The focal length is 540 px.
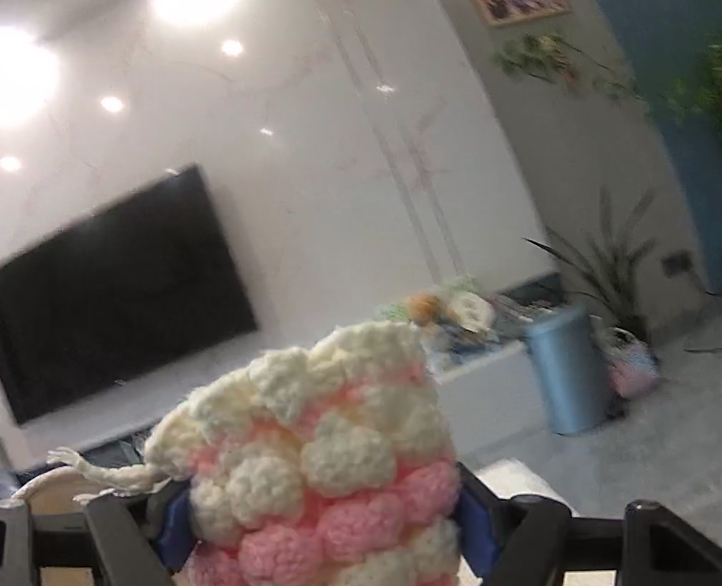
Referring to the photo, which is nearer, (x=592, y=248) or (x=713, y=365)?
(x=713, y=365)

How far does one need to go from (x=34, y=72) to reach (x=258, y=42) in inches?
41.42

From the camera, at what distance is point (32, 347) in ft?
6.265

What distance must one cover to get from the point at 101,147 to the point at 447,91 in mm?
1435

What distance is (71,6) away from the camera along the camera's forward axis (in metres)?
1.906

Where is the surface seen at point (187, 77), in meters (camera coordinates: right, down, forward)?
(-0.700, -0.906, 2.028)

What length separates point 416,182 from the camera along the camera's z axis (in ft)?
6.746

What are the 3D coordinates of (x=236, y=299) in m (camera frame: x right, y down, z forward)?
(-0.450, 0.019, 1.935)

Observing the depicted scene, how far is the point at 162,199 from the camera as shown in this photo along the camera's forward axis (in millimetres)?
1926

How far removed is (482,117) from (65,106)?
1762mm

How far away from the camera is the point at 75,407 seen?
2.003 m

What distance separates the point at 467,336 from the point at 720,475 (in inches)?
42.32

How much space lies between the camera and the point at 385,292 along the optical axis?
205.0 cm

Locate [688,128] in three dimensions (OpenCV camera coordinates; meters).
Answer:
(1.496, -0.784, 2.063)

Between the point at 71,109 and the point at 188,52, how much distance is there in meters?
0.567

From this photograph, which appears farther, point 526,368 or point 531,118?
point 531,118

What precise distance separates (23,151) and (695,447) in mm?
2703

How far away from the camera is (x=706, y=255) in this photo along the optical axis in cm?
207.6

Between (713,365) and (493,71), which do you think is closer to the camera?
(713,365)

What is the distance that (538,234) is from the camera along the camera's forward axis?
206.5 centimetres

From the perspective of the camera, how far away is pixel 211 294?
1.932m
